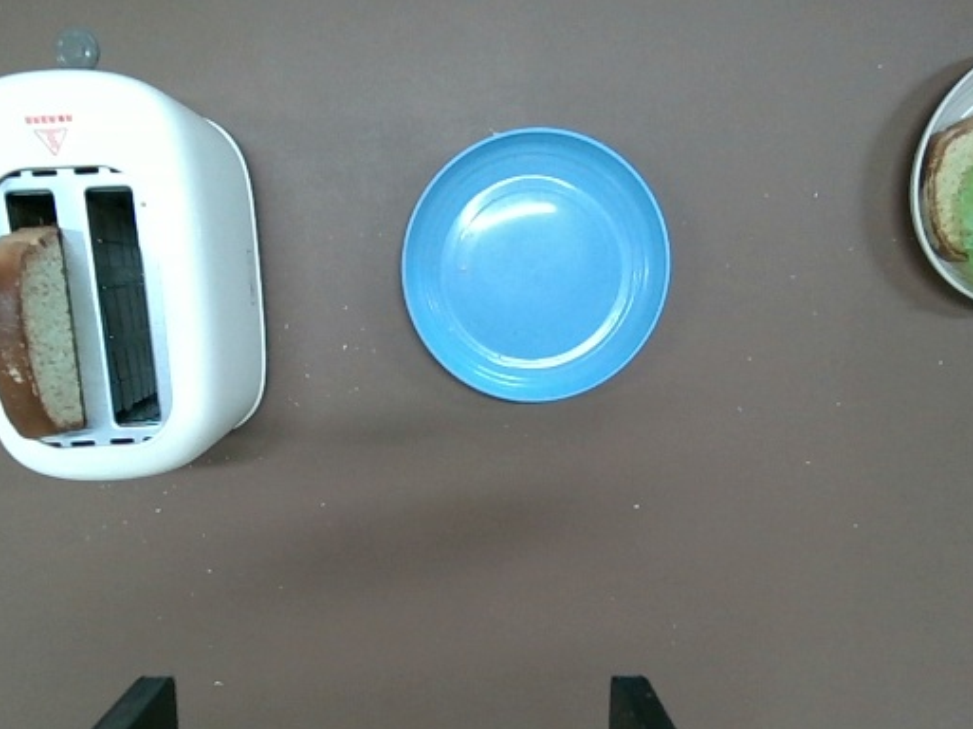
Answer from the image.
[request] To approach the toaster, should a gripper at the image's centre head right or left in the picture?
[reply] left
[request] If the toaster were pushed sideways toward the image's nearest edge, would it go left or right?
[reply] left
